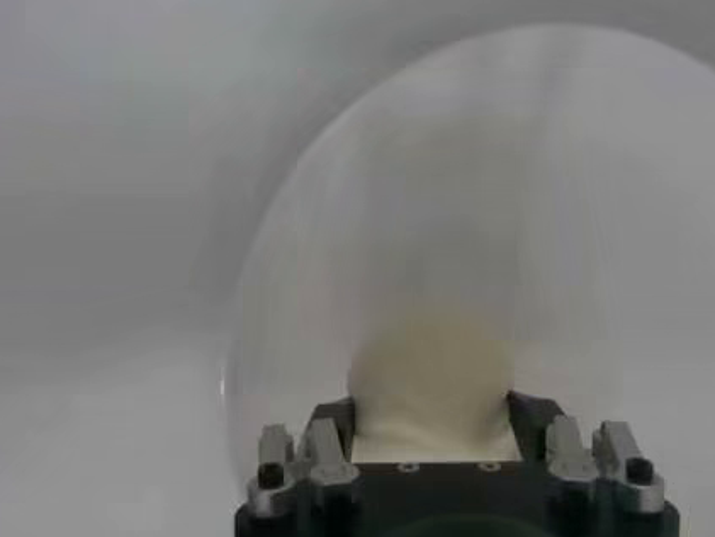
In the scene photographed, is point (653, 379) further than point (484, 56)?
Yes

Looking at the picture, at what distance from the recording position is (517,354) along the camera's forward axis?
10.52 inches

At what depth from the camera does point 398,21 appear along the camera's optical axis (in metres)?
0.253

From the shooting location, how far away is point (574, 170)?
0.853 ft

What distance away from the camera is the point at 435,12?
25.4 centimetres

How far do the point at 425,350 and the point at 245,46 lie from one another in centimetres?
15.1

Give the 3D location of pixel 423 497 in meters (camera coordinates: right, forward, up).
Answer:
(0.018, 0.149, -0.062)

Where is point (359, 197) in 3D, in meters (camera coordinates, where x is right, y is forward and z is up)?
(0.001, 0.244, 0.030)

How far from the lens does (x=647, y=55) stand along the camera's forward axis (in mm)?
240

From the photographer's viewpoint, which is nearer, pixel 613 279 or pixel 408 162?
pixel 408 162

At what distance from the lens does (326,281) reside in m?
0.247

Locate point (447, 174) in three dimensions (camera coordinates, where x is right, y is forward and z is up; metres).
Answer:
(0.041, 0.252, 0.042)

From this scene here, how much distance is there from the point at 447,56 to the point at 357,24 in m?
0.047

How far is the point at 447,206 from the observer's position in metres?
0.255

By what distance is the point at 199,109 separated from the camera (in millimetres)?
247

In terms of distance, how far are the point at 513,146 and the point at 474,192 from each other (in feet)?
0.090

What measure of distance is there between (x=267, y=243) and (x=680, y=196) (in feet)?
0.658

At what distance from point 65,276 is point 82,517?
0.349 feet

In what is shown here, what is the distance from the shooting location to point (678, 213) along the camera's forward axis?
0.872 ft

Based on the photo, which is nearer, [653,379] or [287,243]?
[287,243]

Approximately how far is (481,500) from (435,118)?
157 mm
